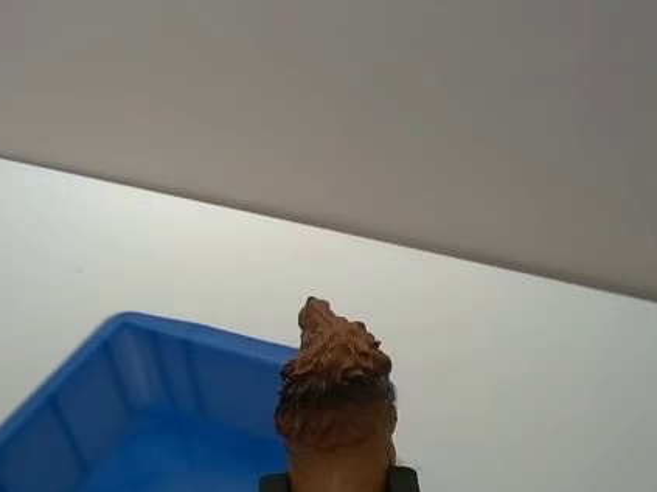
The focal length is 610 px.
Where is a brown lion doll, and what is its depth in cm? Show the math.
Location: (337, 430)
Edge pixels: (288, 457), (395, 457)
Span in the image = 395 - 288 = 107 px
Actual span ~ 2.9 cm
Depth = focal length * actual span / span in the image = 610 * 2.9 / 107 = 16.5 cm
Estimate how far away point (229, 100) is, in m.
0.531
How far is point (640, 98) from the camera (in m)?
0.393
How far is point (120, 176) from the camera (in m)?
0.647
